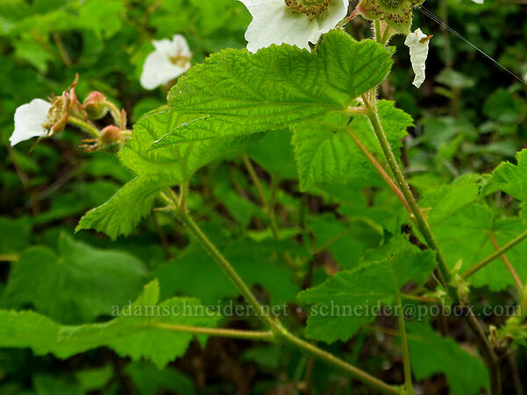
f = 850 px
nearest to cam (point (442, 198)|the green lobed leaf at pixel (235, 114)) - the green lobed leaf at pixel (235, 114)
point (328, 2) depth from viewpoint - 10.9 inches
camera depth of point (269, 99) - 10.8 inches
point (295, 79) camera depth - 10.5 inches
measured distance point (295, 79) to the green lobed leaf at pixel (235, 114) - 0.9 inches
